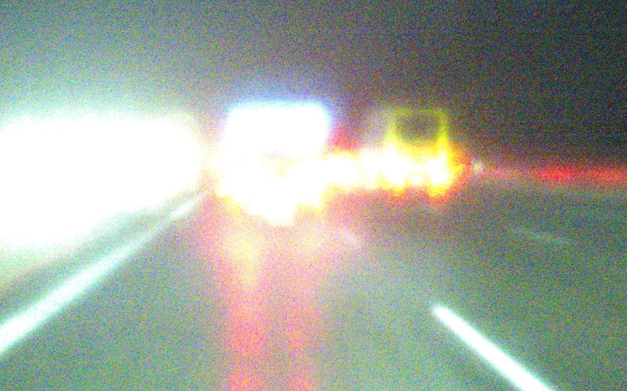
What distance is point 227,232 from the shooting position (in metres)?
28.8

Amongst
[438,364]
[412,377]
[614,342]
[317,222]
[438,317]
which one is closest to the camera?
[412,377]

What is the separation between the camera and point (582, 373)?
35.1ft

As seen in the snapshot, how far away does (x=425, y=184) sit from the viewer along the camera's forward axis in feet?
229

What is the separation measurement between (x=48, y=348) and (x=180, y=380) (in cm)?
231

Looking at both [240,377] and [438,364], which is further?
[438,364]

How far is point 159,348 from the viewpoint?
11.6m

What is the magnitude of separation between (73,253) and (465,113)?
48143 millimetres

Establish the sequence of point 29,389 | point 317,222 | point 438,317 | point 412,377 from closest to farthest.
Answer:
point 29,389 < point 412,377 < point 438,317 < point 317,222

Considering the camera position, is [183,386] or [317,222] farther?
[317,222]

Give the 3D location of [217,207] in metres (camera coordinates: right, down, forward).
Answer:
(-1.85, 0.23, 28.85)

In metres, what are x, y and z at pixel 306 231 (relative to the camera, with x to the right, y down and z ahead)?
(-0.12, 0.70, 29.08)

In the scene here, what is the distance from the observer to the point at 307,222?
2889cm

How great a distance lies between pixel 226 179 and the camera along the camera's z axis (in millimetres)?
28898

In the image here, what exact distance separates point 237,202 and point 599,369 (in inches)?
722

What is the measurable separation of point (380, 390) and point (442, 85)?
6035 cm

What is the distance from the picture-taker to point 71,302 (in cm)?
1590

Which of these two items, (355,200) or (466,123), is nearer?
(355,200)

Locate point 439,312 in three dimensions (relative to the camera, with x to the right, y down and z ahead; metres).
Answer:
(1.25, 1.15, 14.85)

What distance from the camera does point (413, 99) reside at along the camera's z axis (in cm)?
6957

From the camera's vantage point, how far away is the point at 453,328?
46.0 ft

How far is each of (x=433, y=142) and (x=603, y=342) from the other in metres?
57.3

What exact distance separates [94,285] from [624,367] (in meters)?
8.12
